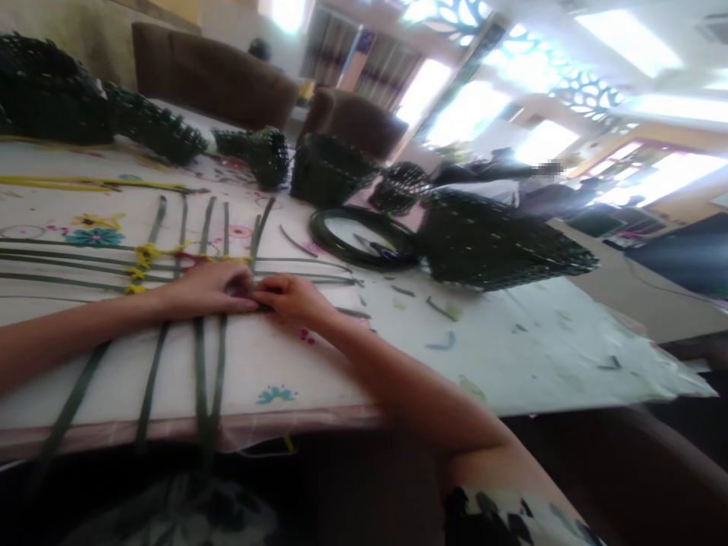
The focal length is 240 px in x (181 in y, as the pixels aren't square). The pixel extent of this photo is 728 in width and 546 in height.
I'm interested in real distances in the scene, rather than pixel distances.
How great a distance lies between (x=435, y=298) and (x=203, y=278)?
44.6cm

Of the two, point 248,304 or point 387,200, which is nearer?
point 248,304

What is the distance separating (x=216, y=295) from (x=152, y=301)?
62mm

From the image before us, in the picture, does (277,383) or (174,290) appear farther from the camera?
(277,383)

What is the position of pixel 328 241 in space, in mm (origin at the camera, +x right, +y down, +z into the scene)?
(-74, -85, 486)

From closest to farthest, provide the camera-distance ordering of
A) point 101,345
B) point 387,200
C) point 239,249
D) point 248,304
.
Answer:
point 101,345
point 248,304
point 239,249
point 387,200

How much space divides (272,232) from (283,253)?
0.281 ft

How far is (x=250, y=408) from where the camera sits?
20.7 centimetres

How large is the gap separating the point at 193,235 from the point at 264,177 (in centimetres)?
32.5

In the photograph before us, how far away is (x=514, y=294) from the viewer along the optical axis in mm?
721

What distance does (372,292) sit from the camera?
1.484ft

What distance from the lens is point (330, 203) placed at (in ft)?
2.01

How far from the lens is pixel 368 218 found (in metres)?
0.65

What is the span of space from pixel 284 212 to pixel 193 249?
0.26 metres

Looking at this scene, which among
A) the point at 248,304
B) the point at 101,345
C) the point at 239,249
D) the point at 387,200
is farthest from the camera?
the point at 387,200

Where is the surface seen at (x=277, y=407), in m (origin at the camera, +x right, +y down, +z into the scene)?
(-0.086, 0.179, 0.220)

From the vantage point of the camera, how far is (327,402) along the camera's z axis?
0.818 ft

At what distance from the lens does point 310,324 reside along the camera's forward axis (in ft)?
0.85

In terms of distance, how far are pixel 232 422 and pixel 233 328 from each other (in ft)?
0.39

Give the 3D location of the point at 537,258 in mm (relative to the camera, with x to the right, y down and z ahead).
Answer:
(276, -30, 462)

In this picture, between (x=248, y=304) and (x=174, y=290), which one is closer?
(x=174, y=290)

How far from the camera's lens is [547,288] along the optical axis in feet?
2.84

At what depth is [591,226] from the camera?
2.36m
